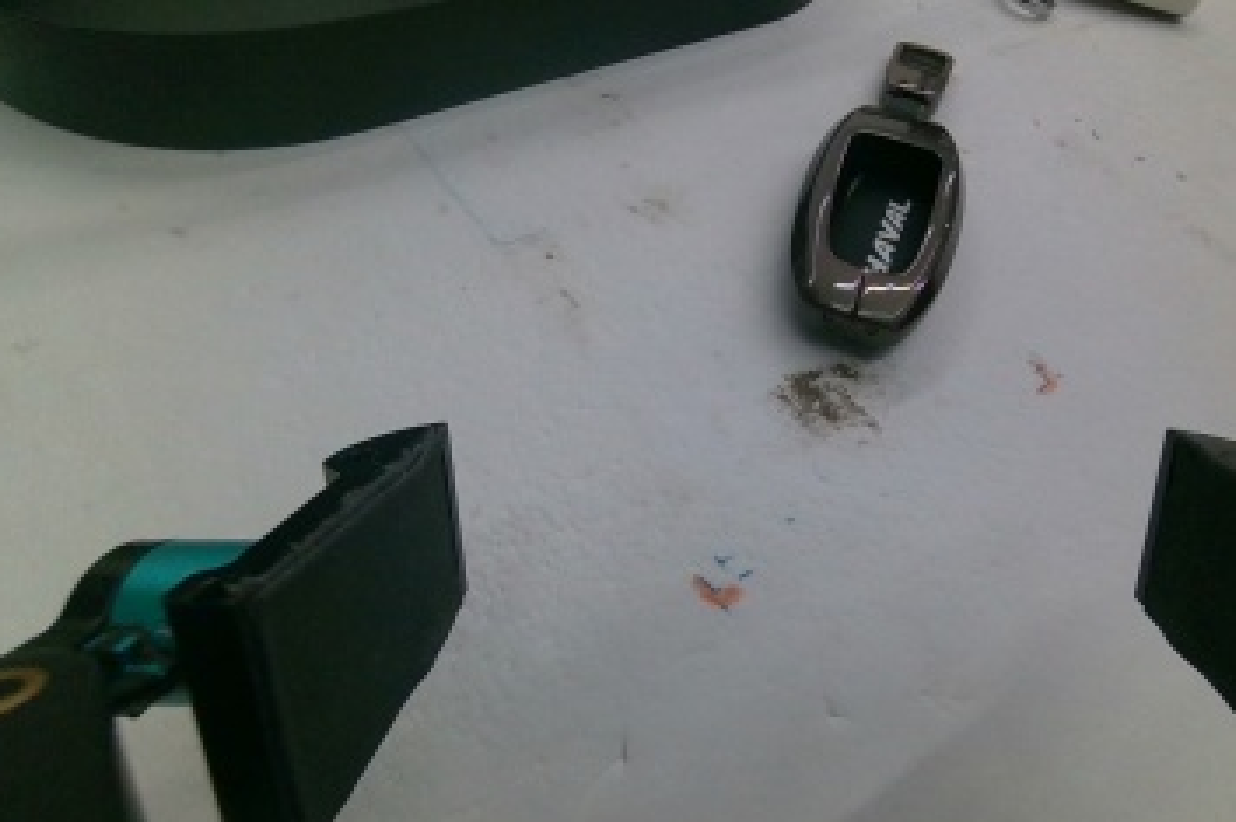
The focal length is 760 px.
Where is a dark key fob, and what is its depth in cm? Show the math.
Location: (877, 229)
Opposite edges: (810, 173), (956, 210)
Span in pixels = √((956 − 810)² + (210 − 173)²) = 151 px
Physical span ≈ 3.8 cm
Distance = focal length × physical span / span in pixels = 760 × 3.8 / 151 = 19.1 cm
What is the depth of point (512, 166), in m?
0.208
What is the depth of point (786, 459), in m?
0.161
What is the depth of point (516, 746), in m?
0.120
